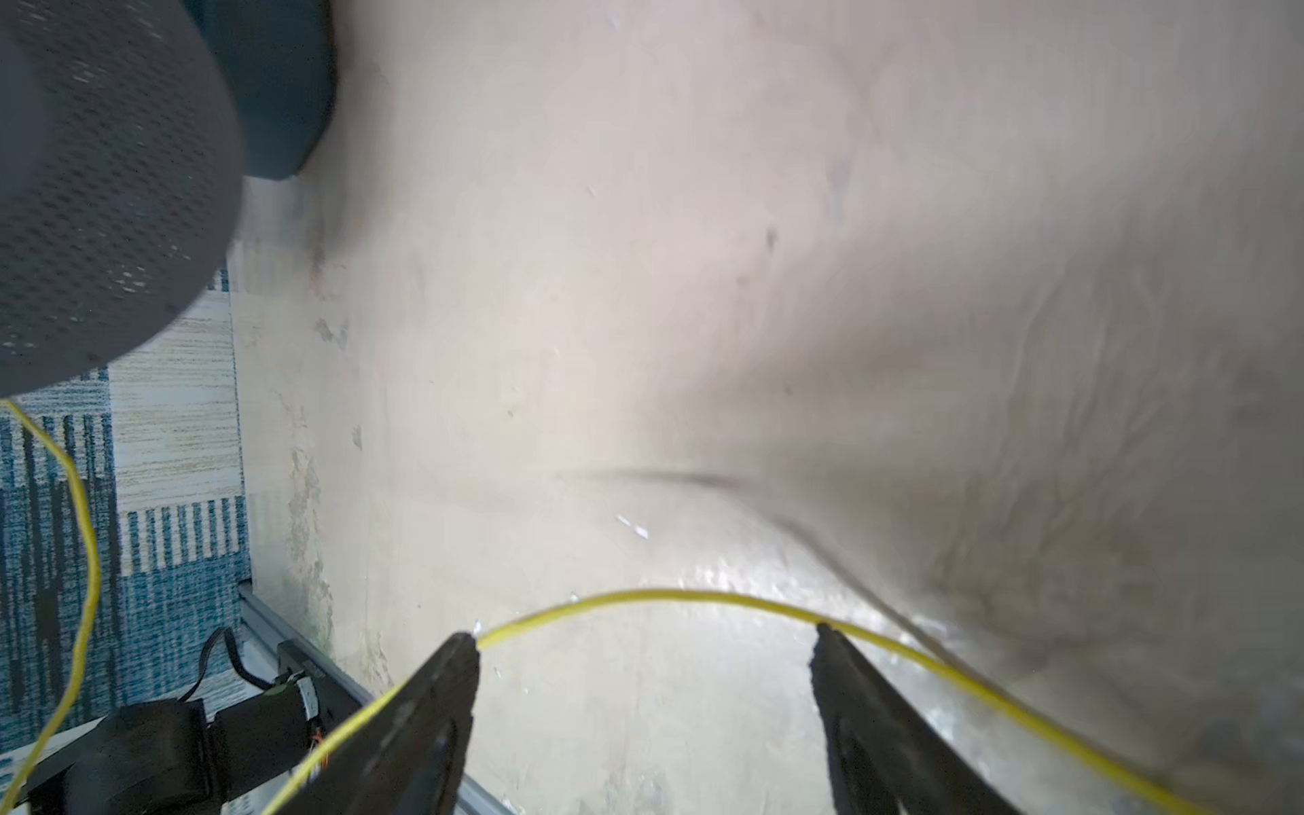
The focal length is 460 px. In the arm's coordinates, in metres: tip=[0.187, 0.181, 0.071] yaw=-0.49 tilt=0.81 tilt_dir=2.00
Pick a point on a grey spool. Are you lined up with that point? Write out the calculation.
Grey spool: at (119, 131)
Spot straight below the gripper: (757, 581)
Error right in the image ≈ -0.216 m
Error up in the image ≈ 0.149 m
Image right, in the arm's axes = (cos(yaw), sin(yaw)) = (cos(-0.49), sin(-0.49)) = (0.882, -0.471)
Image up, in the arm's axes = (-sin(yaw), cos(yaw)) = (0.471, 0.882)
Move = error right × image right + error up × image up = -0.216 × (0.882, -0.471) + 0.149 × (0.471, 0.882) = (-0.120, 0.233) m
New position = tip + move = (0.187, 0.181) + (-0.120, 0.233) = (0.067, 0.414) m
Distance to move = √((-0.120)² + 0.233²) = 0.262 m
Lined up (within 0.02 m)? 0.262 ≥ 0.02, so no
